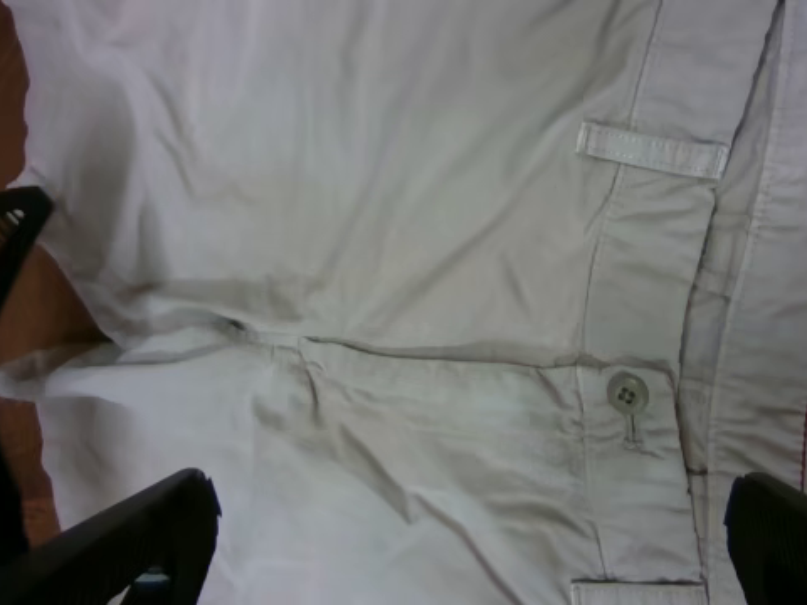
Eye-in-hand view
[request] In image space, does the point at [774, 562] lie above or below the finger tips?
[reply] Below
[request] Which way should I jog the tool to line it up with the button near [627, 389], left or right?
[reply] Right
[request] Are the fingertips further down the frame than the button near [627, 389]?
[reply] Yes
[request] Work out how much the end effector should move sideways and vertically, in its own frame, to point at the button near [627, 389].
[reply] 0.066 m right, 0.059 m down
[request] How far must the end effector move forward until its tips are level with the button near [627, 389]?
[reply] 0.124 m
